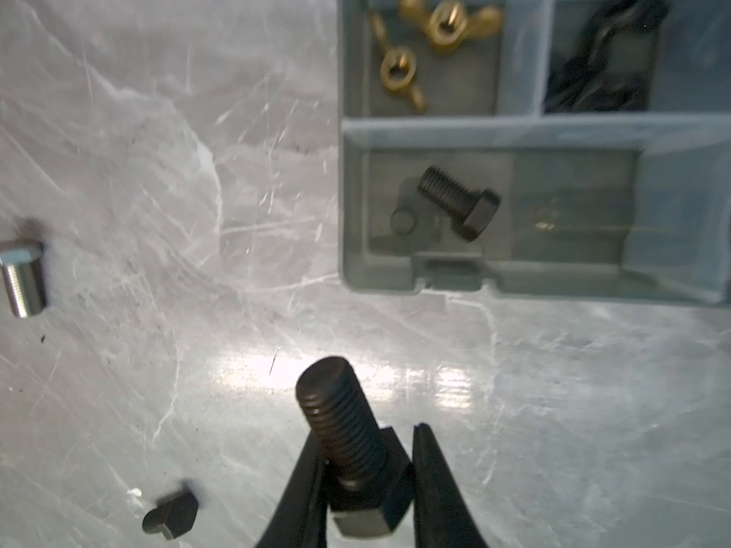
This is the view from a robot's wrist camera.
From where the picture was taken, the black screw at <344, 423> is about 6.8 centimeters away.
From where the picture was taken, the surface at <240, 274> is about 20.6 centimeters away.
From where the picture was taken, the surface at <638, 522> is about 20.1 centimeters away.
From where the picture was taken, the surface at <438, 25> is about 14.8 centimeters away.
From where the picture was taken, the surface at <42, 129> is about 20.6 centimeters away.
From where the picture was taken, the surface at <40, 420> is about 26.3 centimeters away.
